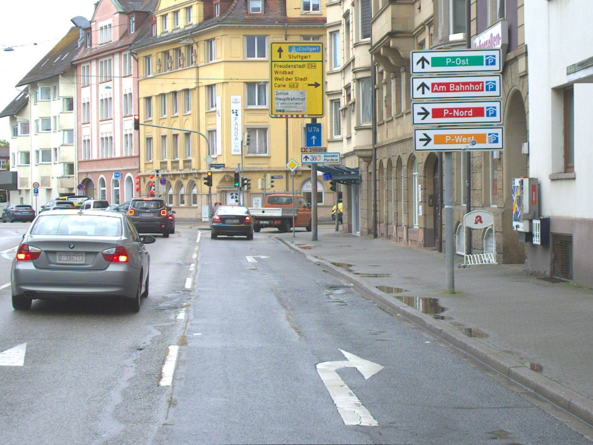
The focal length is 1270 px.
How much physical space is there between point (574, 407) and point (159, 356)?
455cm

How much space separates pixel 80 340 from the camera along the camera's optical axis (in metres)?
13.9

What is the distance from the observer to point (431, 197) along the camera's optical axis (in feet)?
125

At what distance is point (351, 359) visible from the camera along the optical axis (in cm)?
1274

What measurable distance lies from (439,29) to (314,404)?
27572mm

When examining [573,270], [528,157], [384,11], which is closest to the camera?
[573,270]

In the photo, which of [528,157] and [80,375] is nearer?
[80,375]

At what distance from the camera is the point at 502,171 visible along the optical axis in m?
29.3

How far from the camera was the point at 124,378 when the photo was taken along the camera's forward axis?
1129 cm

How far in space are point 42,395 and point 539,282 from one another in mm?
13333

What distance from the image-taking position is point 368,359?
12856 millimetres

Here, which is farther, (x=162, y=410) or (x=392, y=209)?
(x=392, y=209)

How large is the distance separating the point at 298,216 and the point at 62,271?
159ft

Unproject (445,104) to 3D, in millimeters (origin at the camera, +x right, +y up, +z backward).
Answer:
(2471, 1946, -21006)

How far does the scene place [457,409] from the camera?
9962mm

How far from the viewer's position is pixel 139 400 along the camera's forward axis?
32.7ft

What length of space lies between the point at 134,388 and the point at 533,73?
54.1ft

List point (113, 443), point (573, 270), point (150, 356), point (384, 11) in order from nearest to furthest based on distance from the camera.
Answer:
point (113, 443)
point (150, 356)
point (573, 270)
point (384, 11)

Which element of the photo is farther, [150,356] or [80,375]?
[150,356]

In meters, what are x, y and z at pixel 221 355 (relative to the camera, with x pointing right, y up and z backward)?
(-0.76, -1.34, -12.85)

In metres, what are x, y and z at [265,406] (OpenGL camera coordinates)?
(-0.24, -1.42, -9.89)

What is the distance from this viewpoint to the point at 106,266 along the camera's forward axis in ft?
54.0

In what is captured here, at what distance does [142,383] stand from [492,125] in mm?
11361
